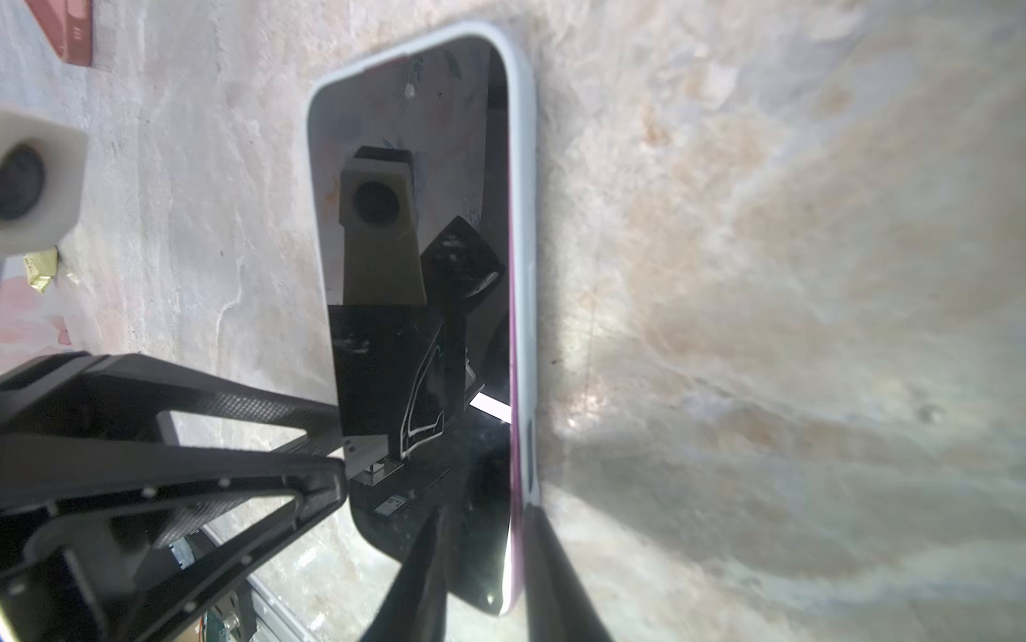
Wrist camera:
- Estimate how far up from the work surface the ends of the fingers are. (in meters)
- 0.023 m
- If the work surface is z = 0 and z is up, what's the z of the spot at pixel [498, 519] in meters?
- 0.016 m
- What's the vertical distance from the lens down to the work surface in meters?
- 0.087 m
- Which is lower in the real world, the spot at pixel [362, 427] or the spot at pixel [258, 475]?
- The spot at pixel [362, 427]
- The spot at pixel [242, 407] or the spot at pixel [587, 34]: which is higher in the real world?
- The spot at pixel [242, 407]
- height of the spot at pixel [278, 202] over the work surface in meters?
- 0.000 m
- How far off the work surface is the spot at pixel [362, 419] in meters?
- 0.016 m
